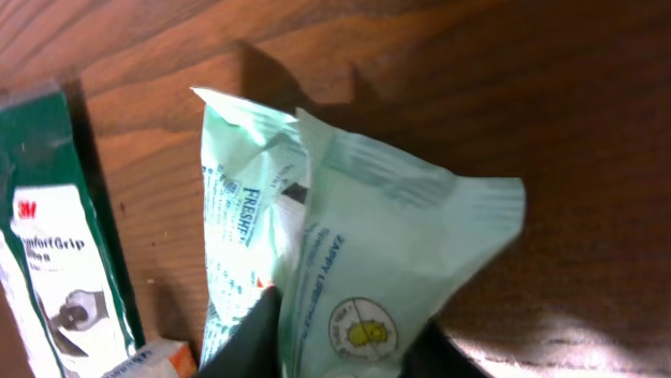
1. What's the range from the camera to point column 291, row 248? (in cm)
8.2 cm
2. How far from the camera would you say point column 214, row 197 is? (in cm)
10.5 cm
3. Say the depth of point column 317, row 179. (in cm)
8.2 cm
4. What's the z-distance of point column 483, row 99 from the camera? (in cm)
7.6 cm
